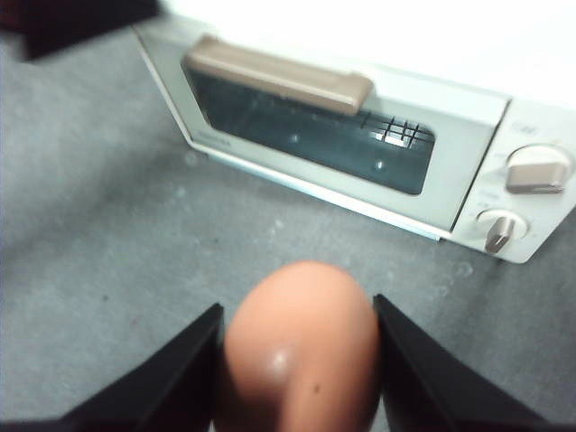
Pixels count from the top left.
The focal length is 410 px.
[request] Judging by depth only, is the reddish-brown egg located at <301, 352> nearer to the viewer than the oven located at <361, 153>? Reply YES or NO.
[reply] YES.
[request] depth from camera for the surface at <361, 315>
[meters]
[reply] 0.099 meters.
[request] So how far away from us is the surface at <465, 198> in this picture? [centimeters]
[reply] 31.8 centimeters.
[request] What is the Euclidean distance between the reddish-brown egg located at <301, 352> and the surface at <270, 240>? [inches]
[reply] 13.1 inches.
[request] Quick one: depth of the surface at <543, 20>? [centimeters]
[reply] 24.7 centimeters.
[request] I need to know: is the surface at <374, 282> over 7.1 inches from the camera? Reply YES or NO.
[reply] YES.
